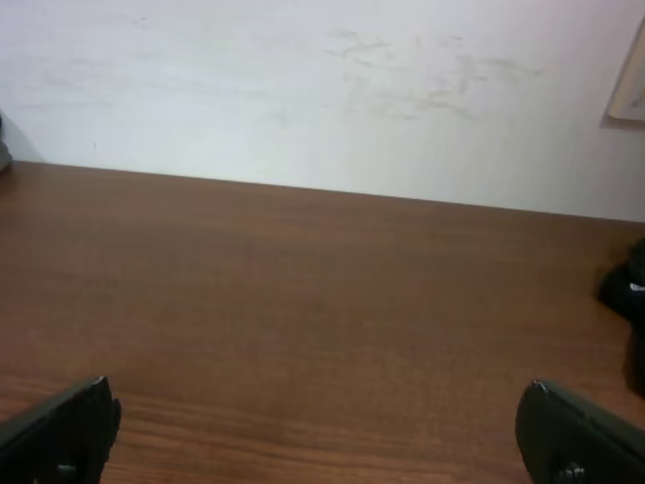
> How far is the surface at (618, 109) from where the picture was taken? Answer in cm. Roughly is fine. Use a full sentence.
The scene depth at the surface at (618, 109) is 55 centimeters.
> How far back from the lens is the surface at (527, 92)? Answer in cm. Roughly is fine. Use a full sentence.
The camera's distance to the surface at (527, 92) comes out to 55 centimeters.
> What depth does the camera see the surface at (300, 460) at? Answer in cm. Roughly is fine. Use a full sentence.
The scene depth at the surface at (300, 460) is 27 centimeters.
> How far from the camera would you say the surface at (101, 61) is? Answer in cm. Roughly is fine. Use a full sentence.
Along the camera's viewing axis, the surface at (101, 61) is 55 centimeters out.
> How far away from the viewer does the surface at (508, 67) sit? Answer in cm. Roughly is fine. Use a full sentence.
Along the camera's viewing axis, the surface at (508, 67) is 54 centimeters out.
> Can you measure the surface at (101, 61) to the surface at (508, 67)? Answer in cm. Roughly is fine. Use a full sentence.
The segment joining the surface at (101, 61) and the surface at (508, 67) has a length of 52 centimeters.
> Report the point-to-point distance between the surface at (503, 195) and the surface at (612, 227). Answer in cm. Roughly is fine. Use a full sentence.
The distance of the surface at (503, 195) from the surface at (612, 227) is about 15 centimeters.
